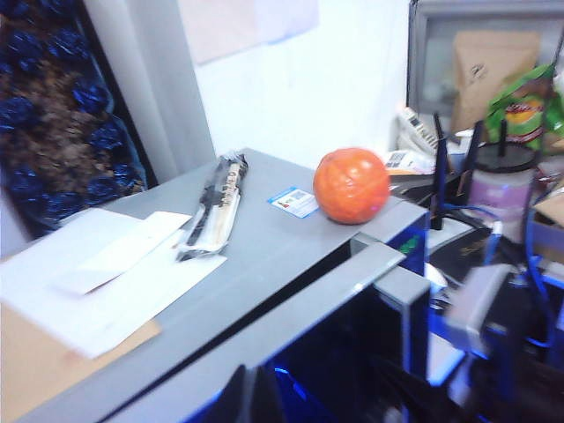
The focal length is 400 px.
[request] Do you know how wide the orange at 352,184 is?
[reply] Approx. 73 millimetres.
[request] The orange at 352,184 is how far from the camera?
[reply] Approx. 367 millimetres.
